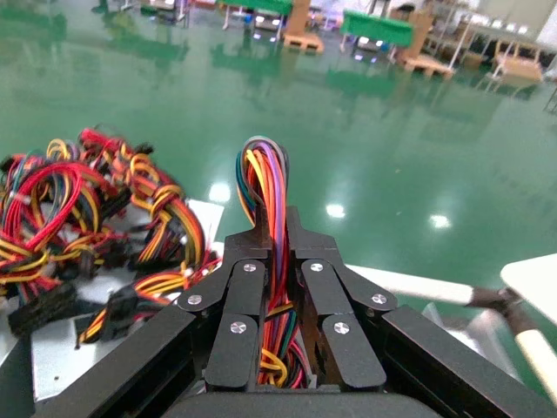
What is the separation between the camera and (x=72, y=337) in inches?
10.42

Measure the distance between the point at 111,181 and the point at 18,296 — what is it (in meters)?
0.126

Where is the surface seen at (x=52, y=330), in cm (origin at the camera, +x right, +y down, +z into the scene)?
(-16.6, 8.9, 26.4)

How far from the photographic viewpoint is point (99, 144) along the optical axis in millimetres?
364

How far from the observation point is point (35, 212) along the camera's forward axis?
0.282 meters

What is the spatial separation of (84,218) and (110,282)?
0.059 metres

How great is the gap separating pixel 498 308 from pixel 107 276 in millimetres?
474

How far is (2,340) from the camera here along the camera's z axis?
0.248 meters

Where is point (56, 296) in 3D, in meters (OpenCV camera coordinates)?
(-0.157, 0.062, 0.255)

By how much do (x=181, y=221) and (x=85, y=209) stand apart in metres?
0.082

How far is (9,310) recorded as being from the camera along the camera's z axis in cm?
26.4

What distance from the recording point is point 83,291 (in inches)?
11.50

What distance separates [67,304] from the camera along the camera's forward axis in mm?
264

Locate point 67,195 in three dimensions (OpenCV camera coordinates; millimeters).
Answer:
(-162, -10, 279)

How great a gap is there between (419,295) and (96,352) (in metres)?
0.382

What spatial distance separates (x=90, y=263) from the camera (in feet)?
0.974

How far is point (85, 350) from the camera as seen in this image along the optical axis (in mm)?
261

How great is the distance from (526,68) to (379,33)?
5.863 ft
